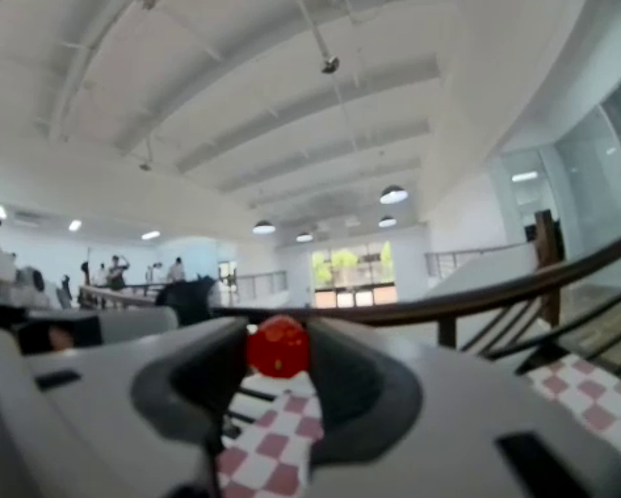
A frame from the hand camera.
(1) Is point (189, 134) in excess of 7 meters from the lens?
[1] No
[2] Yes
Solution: 1
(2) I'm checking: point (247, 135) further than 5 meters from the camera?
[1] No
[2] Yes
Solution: 1
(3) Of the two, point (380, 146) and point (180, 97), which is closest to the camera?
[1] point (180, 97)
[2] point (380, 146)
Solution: 1
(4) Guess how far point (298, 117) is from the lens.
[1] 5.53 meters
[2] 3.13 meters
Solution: 2
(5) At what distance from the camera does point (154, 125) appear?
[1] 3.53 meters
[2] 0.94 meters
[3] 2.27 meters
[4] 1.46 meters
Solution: 3
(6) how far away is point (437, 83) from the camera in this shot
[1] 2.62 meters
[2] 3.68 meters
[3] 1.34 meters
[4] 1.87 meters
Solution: 1
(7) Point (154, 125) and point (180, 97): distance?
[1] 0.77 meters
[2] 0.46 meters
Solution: 1
